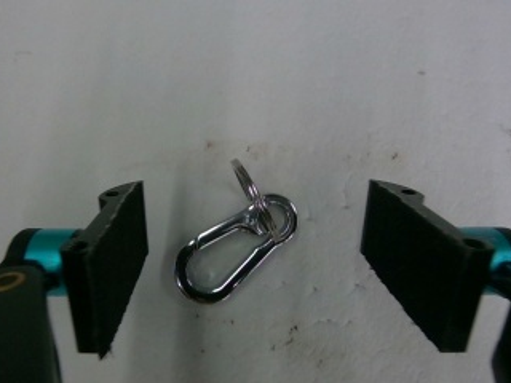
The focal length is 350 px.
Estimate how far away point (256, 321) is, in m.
0.121
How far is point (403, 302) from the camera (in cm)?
8.3
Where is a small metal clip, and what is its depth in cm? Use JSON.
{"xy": [253, 221], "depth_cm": 12.5}
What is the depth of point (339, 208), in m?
0.128
